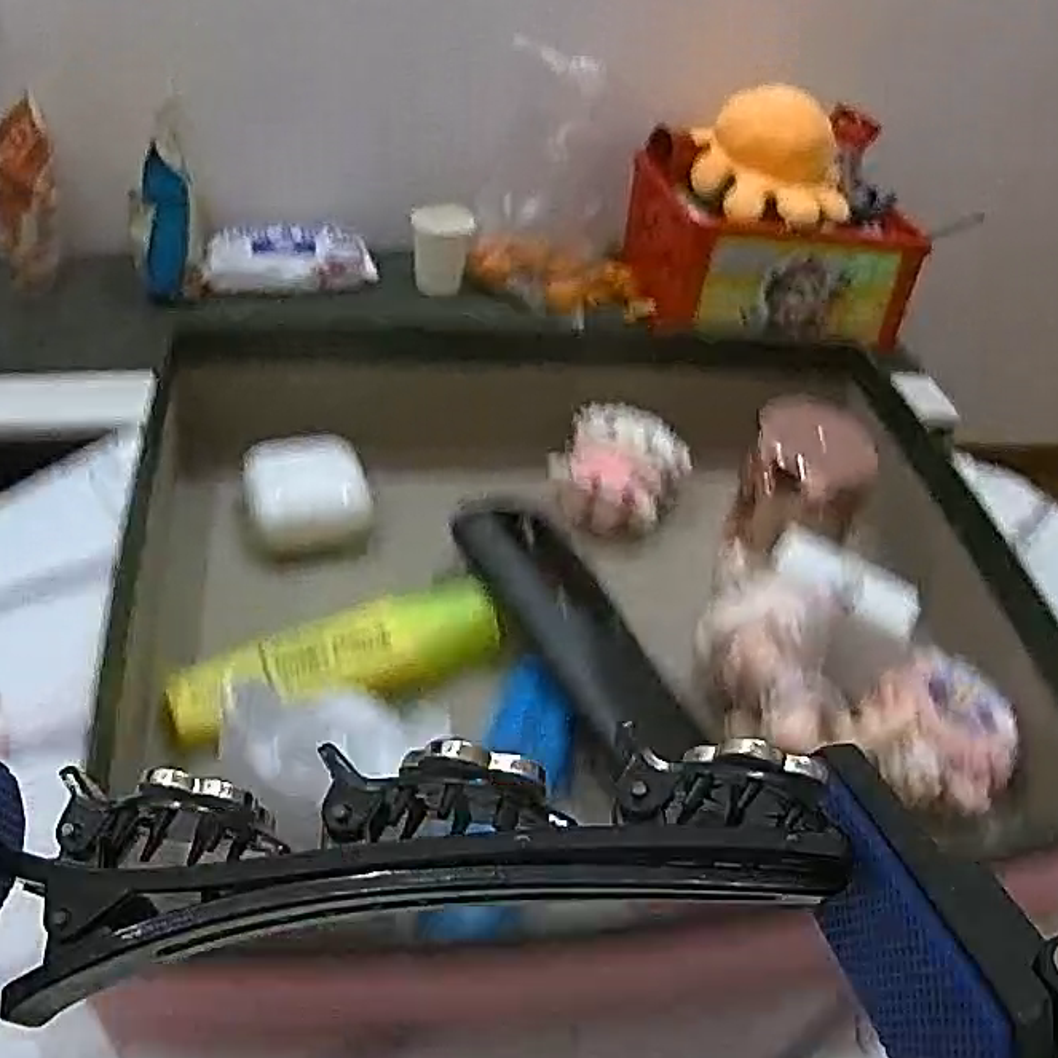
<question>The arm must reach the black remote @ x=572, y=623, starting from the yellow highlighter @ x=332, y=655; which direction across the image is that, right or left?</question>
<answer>Right</answer>
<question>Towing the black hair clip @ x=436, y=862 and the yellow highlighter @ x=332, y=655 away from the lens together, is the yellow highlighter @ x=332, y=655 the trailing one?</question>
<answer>No</answer>
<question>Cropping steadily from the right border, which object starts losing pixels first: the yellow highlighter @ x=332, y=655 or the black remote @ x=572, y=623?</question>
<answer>The black remote</answer>
